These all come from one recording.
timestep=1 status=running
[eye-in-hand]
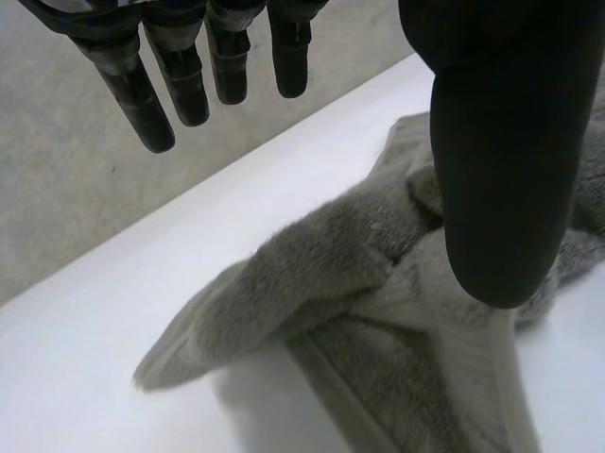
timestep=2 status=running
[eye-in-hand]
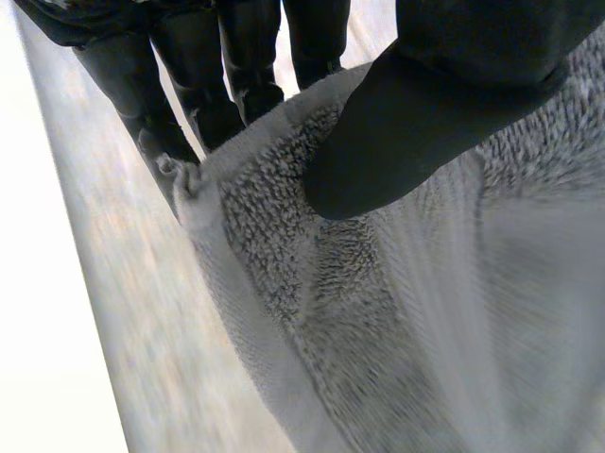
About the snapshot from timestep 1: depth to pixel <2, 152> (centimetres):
57.3
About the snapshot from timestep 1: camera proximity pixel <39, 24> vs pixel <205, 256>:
pixel <205, 256>
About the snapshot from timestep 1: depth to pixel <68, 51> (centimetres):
57.5
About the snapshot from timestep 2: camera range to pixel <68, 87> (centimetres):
67.7
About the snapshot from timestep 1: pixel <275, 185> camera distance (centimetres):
52.6
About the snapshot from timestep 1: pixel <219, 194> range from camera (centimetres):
60.1
